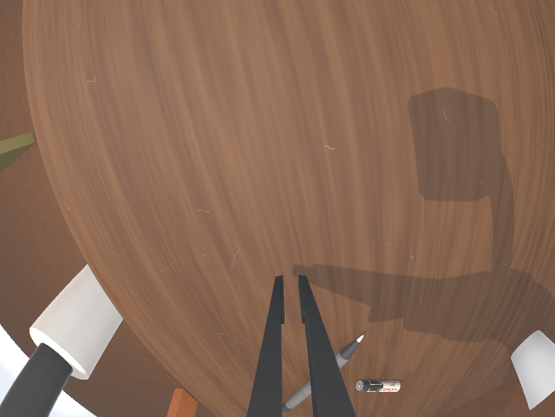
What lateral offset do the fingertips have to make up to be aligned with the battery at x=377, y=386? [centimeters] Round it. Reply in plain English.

To be in line with the battery at x=377, y=386, the fingertips should slide 8cm right.

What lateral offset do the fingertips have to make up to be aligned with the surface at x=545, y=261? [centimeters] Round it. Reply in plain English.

To be in line with the surface at x=545, y=261, the fingertips should slide 23cm right.

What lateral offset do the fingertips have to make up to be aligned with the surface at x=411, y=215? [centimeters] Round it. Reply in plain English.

To be in line with the surface at x=411, y=215, the fingertips should slide 6cm right.

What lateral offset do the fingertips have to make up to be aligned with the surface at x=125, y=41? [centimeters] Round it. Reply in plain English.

To be in line with the surface at x=125, y=41, the fingertips should slide 7cm left.

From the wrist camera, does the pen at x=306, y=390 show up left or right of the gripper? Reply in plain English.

To center on the pen at x=306, y=390, the arm must translate right.

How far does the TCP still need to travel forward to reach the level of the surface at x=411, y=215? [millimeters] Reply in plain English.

The along-axis distance from the fingertips to the surface at x=411, y=215 works out to 10mm.

